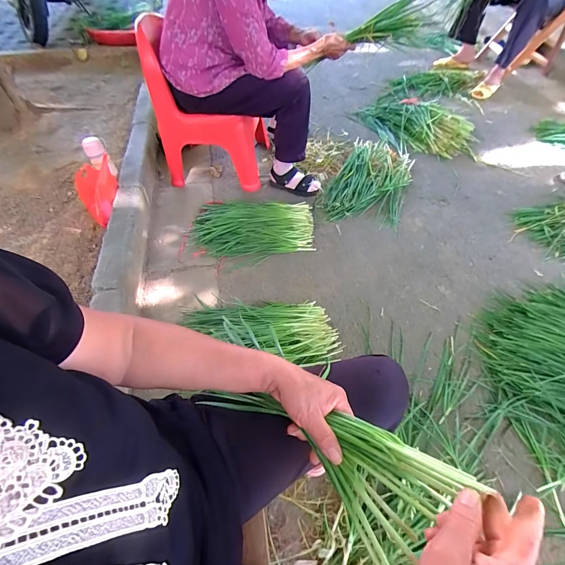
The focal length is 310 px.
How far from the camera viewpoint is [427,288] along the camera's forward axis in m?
1.046

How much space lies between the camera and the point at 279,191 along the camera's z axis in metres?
1.344

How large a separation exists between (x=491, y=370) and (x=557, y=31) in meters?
2.188

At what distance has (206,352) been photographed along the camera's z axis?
37.8cm

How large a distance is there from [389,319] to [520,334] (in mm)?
365

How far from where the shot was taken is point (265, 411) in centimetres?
40.1

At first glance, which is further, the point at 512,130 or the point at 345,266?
the point at 512,130

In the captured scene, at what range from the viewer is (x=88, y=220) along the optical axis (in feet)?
4.173

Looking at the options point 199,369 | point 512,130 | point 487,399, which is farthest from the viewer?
point 512,130

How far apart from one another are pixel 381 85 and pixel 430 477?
2159 mm

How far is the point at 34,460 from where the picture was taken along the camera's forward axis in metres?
0.189

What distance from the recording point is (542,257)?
3.637 feet

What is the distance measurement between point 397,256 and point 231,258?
60.7 cm

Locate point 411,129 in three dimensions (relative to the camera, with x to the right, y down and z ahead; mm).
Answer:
(634, -757, 1536)

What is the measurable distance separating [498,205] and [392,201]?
0.440m

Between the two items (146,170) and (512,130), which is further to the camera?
(512,130)

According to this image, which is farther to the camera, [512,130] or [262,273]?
[512,130]

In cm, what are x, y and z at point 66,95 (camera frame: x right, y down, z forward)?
(-148.1, -128.4, 213.8)

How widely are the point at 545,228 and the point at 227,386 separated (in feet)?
4.446

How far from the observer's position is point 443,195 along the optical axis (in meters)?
1.300

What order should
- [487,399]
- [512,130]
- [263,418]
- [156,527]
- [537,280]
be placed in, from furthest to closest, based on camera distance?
[512,130] > [537,280] > [487,399] > [263,418] > [156,527]

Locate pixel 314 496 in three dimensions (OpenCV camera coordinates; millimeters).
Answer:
(73, 491, 715)

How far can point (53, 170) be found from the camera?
152.7 centimetres
